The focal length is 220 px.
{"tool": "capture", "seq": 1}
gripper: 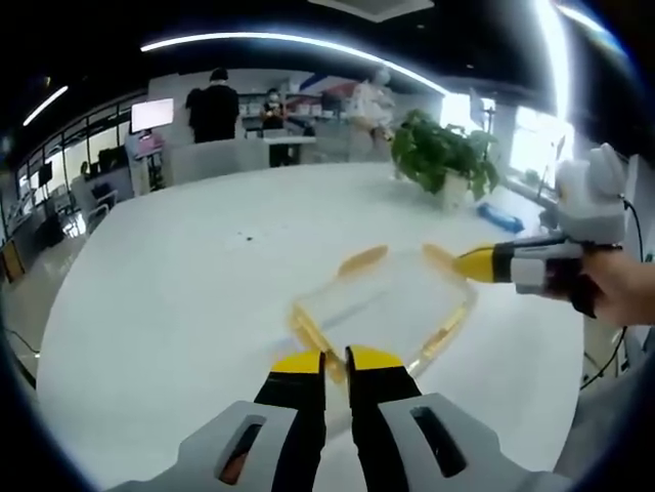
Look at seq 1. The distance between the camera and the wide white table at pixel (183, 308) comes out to 0.23 m.
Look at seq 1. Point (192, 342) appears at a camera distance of 0.19 m.
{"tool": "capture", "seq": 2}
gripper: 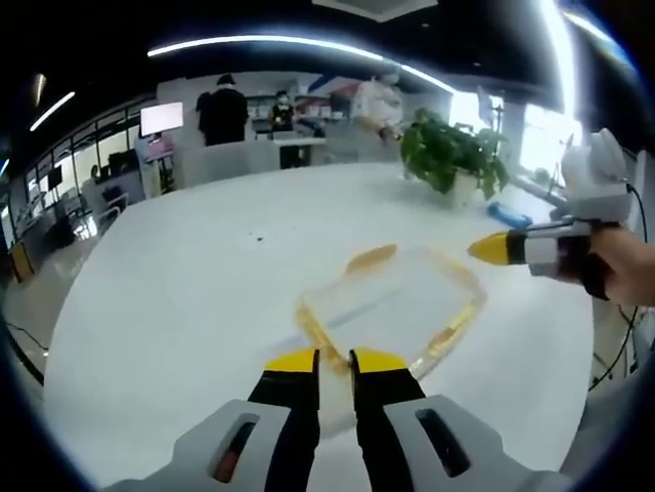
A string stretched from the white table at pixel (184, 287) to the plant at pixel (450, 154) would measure 0.68 m.
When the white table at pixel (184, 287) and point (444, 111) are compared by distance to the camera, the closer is the white table at pixel (184, 287).
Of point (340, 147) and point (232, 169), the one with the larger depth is point (340, 147).
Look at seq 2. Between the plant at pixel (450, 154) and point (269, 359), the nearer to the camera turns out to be point (269, 359).
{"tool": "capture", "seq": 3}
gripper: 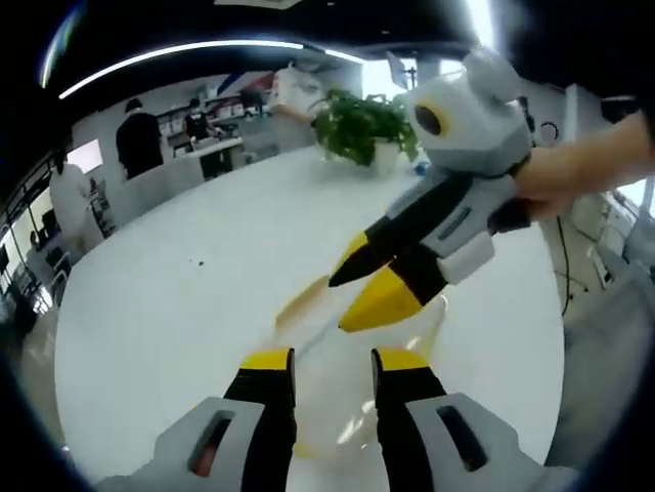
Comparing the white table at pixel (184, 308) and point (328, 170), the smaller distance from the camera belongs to the white table at pixel (184, 308).
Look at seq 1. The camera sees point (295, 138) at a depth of 2.74 m.
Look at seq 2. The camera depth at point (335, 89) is 3.82 m.
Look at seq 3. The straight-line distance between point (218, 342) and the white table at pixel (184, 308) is 0.10 m.
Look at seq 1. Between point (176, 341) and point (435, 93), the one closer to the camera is point (176, 341).
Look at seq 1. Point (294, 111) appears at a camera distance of 3.59 m.
